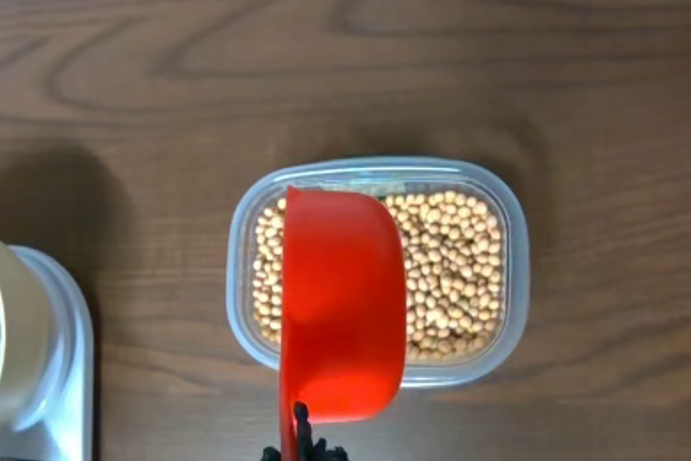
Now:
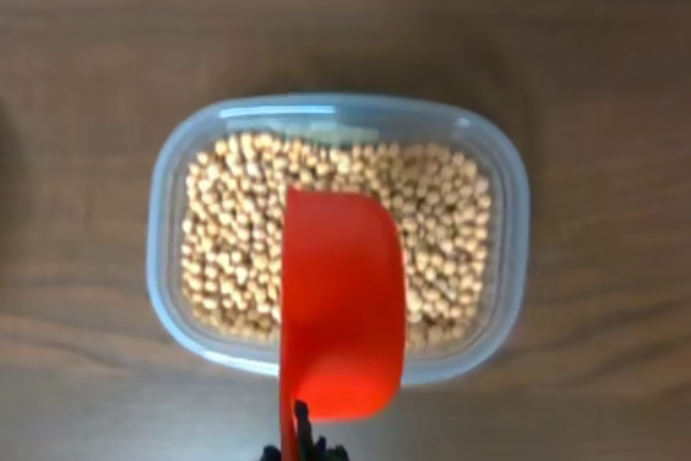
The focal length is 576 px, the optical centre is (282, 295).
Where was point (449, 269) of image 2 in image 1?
[470, 291]
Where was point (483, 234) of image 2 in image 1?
[496, 261]
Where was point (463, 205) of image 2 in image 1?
[479, 239]
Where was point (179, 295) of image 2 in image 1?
[251, 320]
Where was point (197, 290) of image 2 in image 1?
[265, 315]
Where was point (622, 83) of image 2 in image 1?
[625, 131]
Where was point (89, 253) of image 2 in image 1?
[184, 293]
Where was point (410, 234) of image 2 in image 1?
[436, 264]
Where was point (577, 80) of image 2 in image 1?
[583, 131]
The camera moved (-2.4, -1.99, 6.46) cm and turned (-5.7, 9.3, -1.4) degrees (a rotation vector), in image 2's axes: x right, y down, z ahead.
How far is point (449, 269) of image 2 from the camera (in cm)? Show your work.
Same point in image 1: (470, 291)
Lens distortion: small
Corrected for the turn = (470, 291) rotated by (5.7, -9.3, 1.4) degrees = (372, 238)
Shift in x = 372 - 449 = -77 px
Pixels from centre = 372 - 282 = 90 px
Depth = (focal length * move right - pixels from centre * move ahead) / shift = (576 * (-2.4) - 90 * 6.46) / (-77) = (-1382.4 - 581.4) / (-77) = -1963.8 / (-77) = 25.5 cm
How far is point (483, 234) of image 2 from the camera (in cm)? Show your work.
Same point in image 1: (496, 261)
Lens distortion: small
Corrected for the turn = (496, 261) rotated by (5.7, -9.3, 1.4) degrees = (398, 210)
Shift in x = 398 - 483 = -85 px
Pixels from centre = 398 - 282 = 116 px
Depth = (focal length * move right - pixels from centre * move ahead) / shift = (576 * (-2.4) - 116 * 6.46) / (-85) = (-1382.4 - 749.36) / (-85) = -2131.76 / (-85) = 25.1 cm
